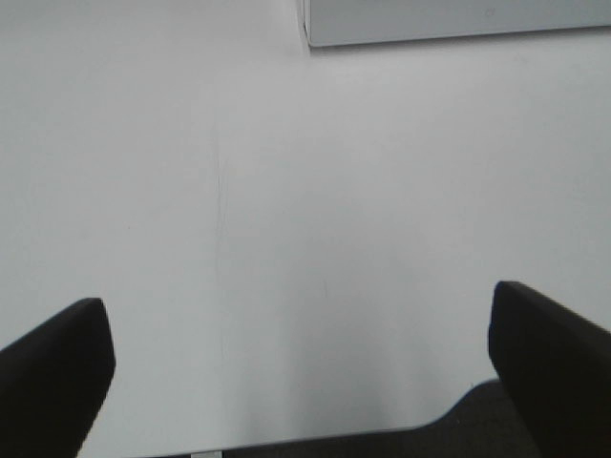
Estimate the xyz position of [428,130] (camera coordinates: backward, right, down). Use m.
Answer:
(-0.435, 0.115, -0.072)

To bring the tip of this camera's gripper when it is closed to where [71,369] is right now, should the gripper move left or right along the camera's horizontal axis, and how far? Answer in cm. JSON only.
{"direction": "left", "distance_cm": 4.9}

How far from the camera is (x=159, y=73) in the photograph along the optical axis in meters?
0.477

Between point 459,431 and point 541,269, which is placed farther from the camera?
point 541,269

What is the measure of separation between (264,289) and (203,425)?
101 mm

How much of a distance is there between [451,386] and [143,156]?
1.035ft

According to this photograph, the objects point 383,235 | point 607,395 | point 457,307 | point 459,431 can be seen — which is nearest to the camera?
point 607,395

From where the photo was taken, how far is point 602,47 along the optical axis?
18.95 inches

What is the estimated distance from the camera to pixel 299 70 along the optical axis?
47.6 cm

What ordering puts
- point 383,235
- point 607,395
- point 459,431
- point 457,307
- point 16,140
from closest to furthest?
1. point 607,395
2. point 459,431
3. point 457,307
4. point 383,235
5. point 16,140

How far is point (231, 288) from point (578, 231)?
0.922 ft

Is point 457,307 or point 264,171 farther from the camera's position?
point 264,171

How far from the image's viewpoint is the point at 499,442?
1.017 ft

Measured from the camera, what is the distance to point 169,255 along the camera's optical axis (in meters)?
0.380

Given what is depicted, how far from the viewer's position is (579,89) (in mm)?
455

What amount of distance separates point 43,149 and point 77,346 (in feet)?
1.275

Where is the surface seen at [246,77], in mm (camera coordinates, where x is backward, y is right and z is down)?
(-472, -57, -131)

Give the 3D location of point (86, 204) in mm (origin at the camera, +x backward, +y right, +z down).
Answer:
(-405, -185, -3)

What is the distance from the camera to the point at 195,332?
34.9cm

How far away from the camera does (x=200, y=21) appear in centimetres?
51.3

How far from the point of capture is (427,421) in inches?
12.48

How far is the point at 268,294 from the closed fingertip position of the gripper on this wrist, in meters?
0.246

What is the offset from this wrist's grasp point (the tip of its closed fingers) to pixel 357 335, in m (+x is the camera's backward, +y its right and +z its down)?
(-0.225, 0.039, 0.061)

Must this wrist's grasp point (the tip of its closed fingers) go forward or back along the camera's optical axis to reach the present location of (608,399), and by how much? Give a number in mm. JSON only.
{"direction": "back", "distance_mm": 41}

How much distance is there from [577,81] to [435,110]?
0.469 ft

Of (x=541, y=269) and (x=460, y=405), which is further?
(x=541, y=269)

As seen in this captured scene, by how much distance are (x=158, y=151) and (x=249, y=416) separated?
242mm
